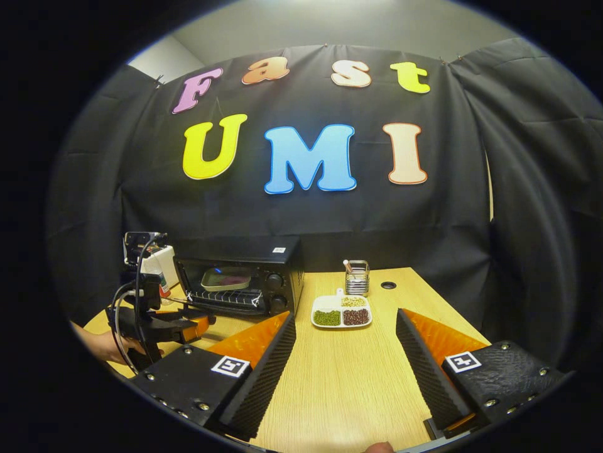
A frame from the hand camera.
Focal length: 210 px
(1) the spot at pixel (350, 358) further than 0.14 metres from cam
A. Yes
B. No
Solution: A.
